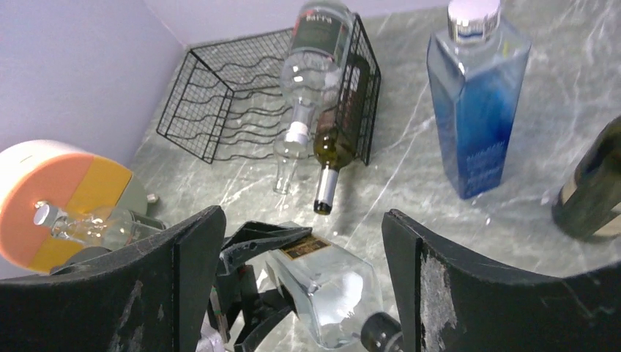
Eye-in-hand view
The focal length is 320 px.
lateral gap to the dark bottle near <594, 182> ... right by 259 mm
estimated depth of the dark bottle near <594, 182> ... 286 mm
